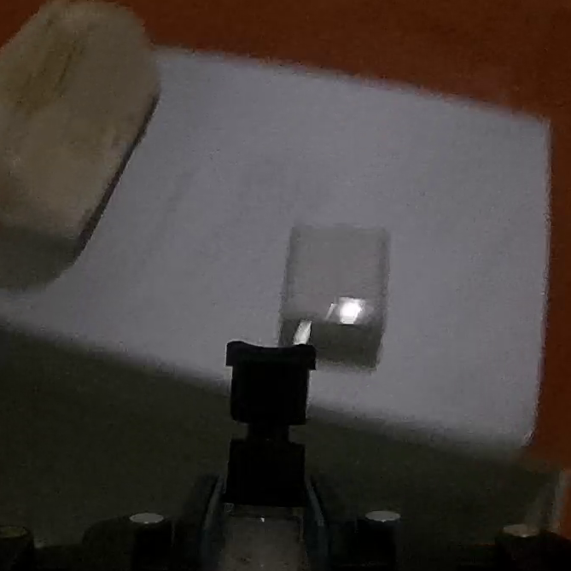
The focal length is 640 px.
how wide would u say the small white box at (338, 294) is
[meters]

0.059 m

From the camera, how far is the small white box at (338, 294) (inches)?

13.9 in

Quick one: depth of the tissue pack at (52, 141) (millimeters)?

353 mm

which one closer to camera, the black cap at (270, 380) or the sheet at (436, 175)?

the black cap

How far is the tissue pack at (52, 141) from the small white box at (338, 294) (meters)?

0.193 m

